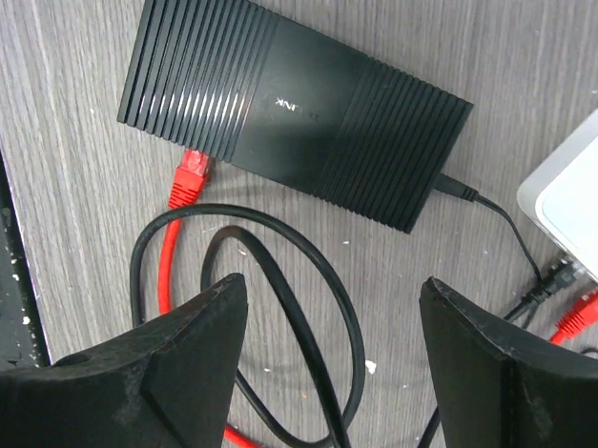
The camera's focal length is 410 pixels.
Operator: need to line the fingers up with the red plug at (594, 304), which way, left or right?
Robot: right
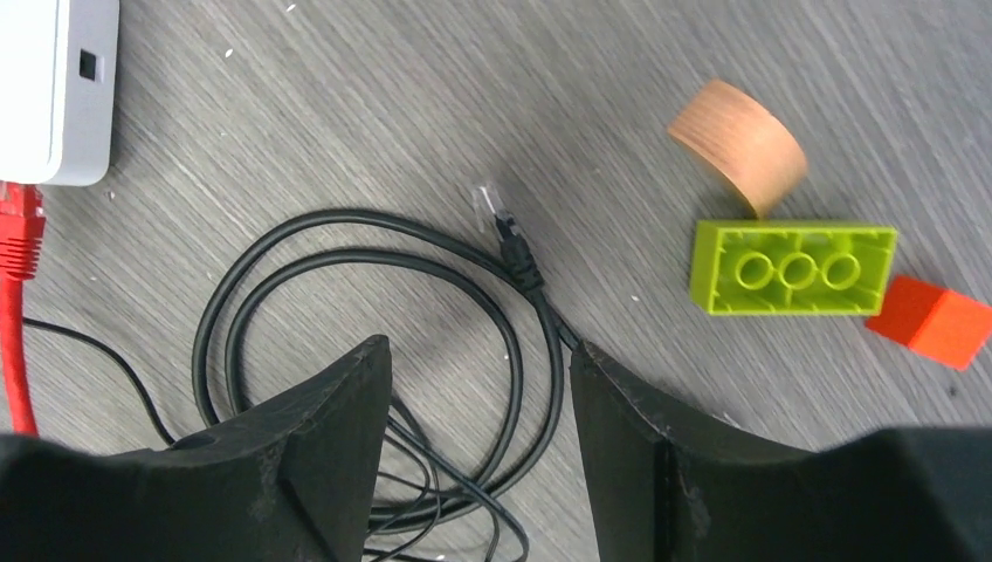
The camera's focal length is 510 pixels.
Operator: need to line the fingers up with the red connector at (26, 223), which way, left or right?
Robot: left
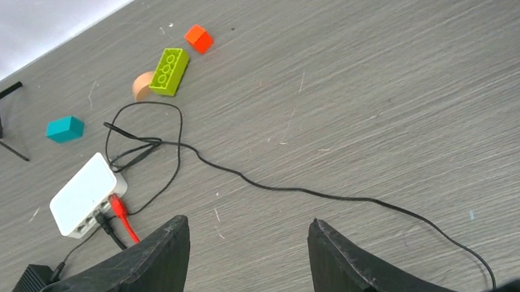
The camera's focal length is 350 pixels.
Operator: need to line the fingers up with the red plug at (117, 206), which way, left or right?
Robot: left
